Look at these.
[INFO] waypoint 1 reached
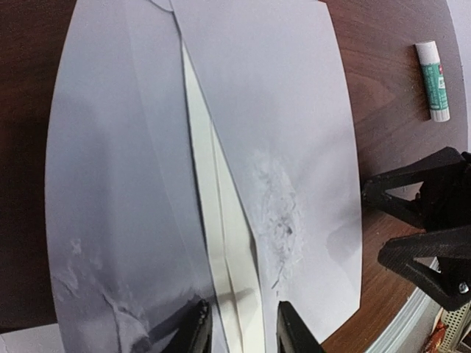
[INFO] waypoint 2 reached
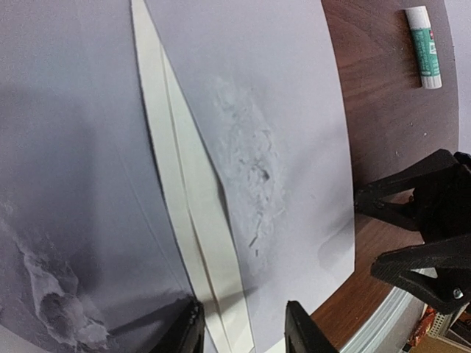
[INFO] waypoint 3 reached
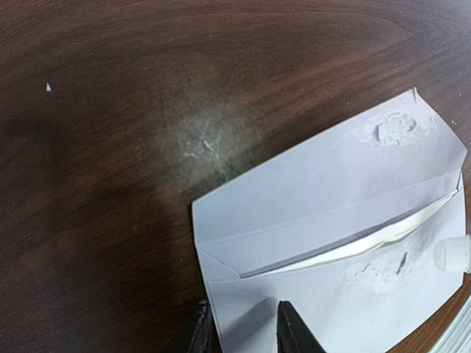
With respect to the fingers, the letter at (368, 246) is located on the right.
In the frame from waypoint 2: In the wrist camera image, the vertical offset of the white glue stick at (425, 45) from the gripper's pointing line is 14 centimetres up.
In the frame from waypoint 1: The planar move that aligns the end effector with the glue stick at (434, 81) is 20 centimetres right and 11 centimetres up.
